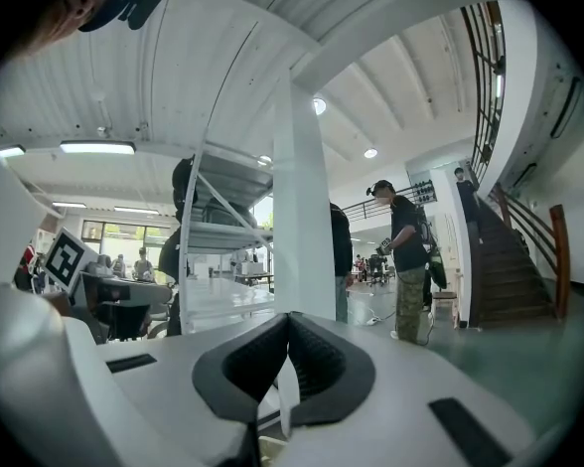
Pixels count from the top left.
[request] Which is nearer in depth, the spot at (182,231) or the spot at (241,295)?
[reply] The spot at (182,231).
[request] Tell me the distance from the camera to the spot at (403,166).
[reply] About 500 cm.
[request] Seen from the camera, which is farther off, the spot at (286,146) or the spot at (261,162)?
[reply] The spot at (261,162).
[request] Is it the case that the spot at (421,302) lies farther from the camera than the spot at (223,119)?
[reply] No.
